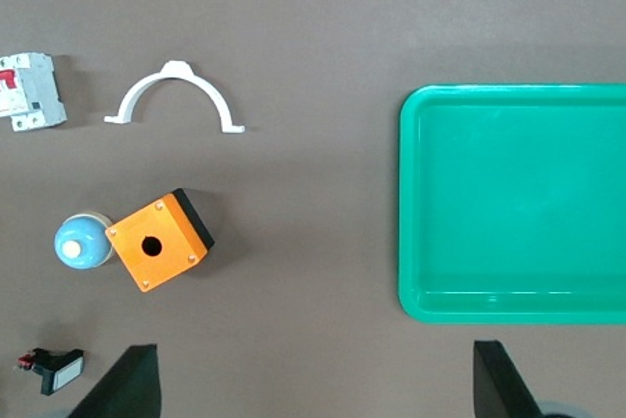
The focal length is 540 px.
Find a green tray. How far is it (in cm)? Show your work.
Position in the image: (556, 202)
Edges: (557, 85), (557, 323)
Size in the image = 323 - 85 = 238 px
True size ≈ 26.1 cm
Depth = focal length × true size / size in the image = 540 × 26.1 / 238 = 59.2 cm
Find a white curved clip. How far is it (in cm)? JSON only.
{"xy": [174, 68], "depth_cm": 56.9}
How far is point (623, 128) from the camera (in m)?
0.579
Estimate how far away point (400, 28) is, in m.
0.570
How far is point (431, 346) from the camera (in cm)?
62.3
